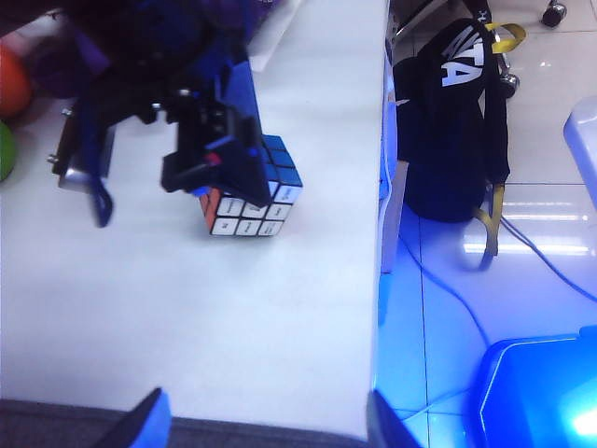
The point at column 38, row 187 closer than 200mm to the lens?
no
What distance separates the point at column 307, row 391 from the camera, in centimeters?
29.2
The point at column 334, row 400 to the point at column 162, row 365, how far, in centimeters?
12.8
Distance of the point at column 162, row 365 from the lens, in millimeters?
312
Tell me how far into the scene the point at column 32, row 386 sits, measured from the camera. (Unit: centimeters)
31.6
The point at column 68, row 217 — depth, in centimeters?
38.6
